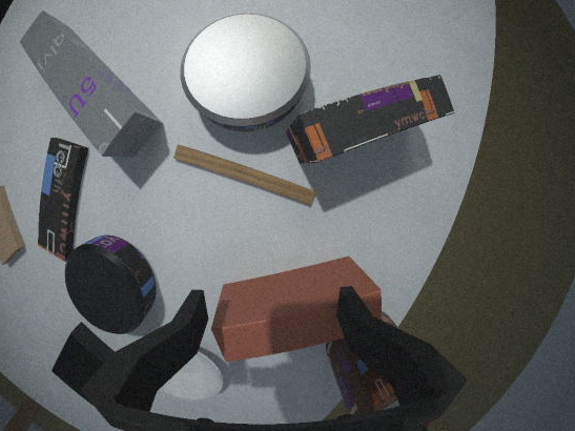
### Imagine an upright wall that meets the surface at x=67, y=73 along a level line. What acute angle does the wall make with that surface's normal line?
Approx. 0 degrees

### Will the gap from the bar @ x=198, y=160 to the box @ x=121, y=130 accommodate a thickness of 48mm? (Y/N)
N

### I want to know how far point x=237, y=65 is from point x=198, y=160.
Approx. 73mm

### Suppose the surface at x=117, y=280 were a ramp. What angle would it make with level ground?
Approx. 0 degrees

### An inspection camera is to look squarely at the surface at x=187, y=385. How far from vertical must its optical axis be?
Approx. 39 degrees

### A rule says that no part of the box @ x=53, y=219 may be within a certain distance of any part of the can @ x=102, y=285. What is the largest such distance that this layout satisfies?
Approx. 15mm

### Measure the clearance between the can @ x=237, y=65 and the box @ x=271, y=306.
Approx. 112mm

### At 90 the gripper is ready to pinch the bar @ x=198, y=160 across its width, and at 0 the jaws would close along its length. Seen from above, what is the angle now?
Approx. 21 degrees

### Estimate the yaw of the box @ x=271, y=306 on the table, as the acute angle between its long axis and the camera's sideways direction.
Approx. 12 degrees

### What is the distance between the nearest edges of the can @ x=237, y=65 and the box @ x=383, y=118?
Approx. 8mm

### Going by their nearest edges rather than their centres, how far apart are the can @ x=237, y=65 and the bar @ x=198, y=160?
Approx. 21mm

